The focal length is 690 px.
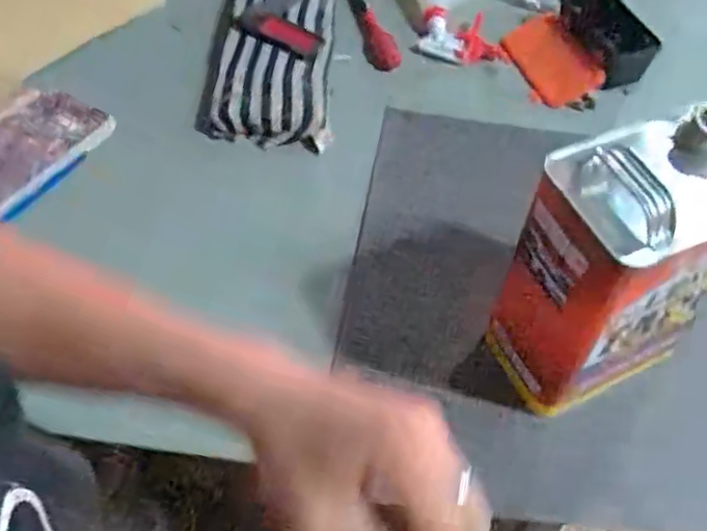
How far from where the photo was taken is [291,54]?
2.798 feet

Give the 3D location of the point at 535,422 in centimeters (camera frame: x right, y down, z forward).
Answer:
(16.5, 14.1, 61.5)

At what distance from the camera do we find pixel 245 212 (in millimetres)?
1021

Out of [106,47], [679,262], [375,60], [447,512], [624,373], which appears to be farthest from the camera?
[106,47]

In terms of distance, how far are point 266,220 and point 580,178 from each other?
622 millimetres

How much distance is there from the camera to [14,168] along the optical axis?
774 millimetres

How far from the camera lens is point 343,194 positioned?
37.62 inches

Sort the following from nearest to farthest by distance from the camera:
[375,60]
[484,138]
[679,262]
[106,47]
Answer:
[679,262]
[484,138]
[375,60]
[106,47]

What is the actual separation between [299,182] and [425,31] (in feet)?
0.90

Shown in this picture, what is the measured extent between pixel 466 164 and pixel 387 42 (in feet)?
0.68

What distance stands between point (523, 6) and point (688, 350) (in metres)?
0.57

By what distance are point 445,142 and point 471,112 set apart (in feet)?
0.18

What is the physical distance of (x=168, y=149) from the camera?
103.2cm

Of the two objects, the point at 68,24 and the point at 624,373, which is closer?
the point at 624,373

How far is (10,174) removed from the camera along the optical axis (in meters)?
0.78

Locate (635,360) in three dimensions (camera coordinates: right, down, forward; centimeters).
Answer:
(24.7, 8.3, 58.4)

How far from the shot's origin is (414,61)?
918 millimetres

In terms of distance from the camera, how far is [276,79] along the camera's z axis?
832 mm

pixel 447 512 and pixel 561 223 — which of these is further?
pixel 561 223

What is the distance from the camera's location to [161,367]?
0.35m

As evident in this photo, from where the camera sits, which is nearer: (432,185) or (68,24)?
(432,185)

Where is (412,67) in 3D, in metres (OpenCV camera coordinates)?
(0.081, -0.269, 0.918)

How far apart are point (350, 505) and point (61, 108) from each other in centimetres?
66.1
